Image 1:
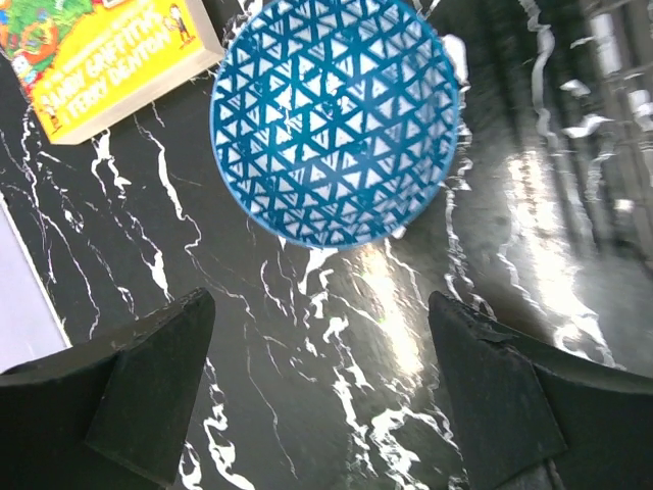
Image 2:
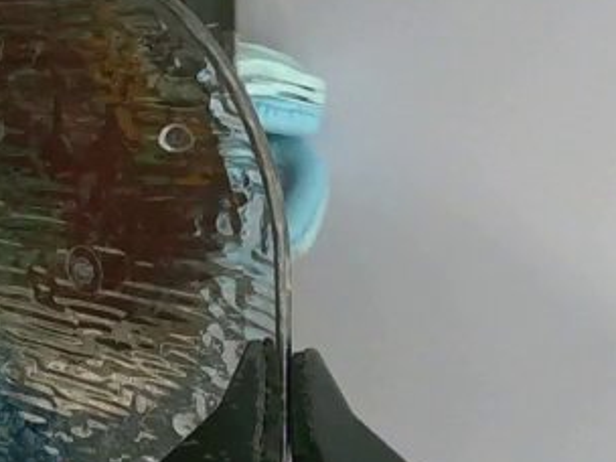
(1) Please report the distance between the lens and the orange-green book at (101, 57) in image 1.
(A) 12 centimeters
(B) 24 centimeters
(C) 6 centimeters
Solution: B
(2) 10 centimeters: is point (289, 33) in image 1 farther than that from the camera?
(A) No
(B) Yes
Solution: B
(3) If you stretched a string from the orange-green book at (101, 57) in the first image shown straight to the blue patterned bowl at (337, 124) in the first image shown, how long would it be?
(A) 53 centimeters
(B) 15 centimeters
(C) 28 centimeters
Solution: B
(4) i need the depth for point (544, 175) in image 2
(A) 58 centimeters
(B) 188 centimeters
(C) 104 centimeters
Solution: A
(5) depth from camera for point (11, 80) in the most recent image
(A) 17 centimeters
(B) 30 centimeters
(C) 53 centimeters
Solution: A
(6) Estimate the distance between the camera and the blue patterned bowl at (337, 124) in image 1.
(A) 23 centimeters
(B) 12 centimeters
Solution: A
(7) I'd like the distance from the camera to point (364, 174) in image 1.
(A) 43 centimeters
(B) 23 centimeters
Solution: B
